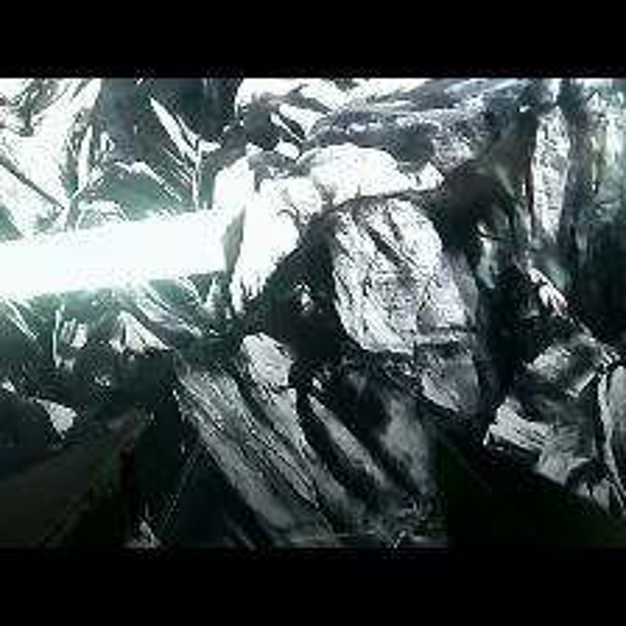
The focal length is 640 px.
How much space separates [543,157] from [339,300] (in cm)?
11.6

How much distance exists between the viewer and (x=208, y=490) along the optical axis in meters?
0.386

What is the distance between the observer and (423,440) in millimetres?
356

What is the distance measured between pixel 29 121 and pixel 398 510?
11.40 inches

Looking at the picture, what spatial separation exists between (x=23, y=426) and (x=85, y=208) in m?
0.139

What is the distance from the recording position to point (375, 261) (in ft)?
1.062

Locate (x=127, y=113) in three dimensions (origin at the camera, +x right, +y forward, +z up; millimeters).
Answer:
(-71, 313, 115)

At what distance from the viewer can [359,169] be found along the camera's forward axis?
12.12 inches

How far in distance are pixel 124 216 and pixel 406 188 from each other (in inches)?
5.65

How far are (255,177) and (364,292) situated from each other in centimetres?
8.0

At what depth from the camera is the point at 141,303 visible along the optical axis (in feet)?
1.145

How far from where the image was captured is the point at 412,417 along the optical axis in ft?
1.155

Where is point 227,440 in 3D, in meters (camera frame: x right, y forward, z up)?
(-0.026, 0.372, -0.054)

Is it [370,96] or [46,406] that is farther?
[46,406]

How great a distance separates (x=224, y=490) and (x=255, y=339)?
3.89 inches

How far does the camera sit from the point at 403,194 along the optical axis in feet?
1.015

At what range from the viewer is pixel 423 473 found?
364 millimetres

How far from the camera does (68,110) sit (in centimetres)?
31.6

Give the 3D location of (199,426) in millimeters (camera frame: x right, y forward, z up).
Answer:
(-42, 371, -45)
